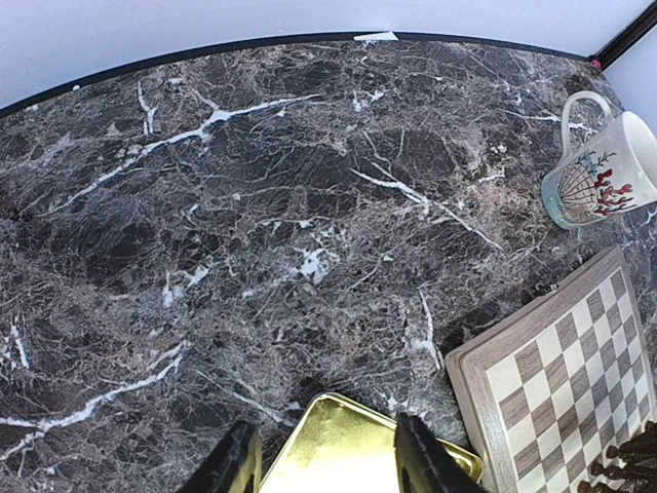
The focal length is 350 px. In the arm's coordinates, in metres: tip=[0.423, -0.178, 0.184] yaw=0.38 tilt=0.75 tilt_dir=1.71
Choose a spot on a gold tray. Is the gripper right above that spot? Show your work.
Gold tray: at (341, 446)
Where the gripper would land: (278, 386)
Error right in the picture ≈ 0.047 m
Error up in the picture ≈ -0.051 m
Picture right, in the arm's axes = (cos(yaw), sin(yaw)) = (cos(0.38), sin(0.38)) = (0.929, 0.371)
Picture up, in the arm's axes = (-sin(yaw), cos(yaw)) = (-0.371, 0.929)
Move = error right · picture right + error up · picture up = 0.047 · (0.929, 0.371) + (-0.051) · (-0.371, 0.929) = (0.063, -0.030) m
New position = tip + move = (0.423, -0.178) + (0.063, -0.030) = (0.486, -0.208) m
Distance to move = √(0.063² + (-0.030)²) = 0.070 m
Lined up (within 0.02 m)? 0.070 ≥ 0.02, so no
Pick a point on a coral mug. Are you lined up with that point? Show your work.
Coral mug: at (601, 180)
Where the gripper would land: (278, 386)
Error right in the picture ≈ 0.293 m
Error up in the picture ≈ 0.160 m
Picture right, in the arm's axes = (cos(yaw), sin(yaw)) = (cos(0.38), sin(0.38)) = (0.929, 0.371)
Picture up, in the arm's axes = (-sin(yaw), cos(yaw)) = (-0.371, 0.929)
Move = error right · picture right + error up · picture up = 0.293 · (0.929, 0.371) + 0.160 · (-0.371, 0.929) = (0.213, 0.257) m
New position = tip + move = (0.423, -0.178) + (0.213, 0.257) = (0.636, 0.079) m
Distance to move = √(0.213² + 0.257²) = 0.334 m
Lined up (within 0.02 m)? 0.334 ≥ 0.02, so no
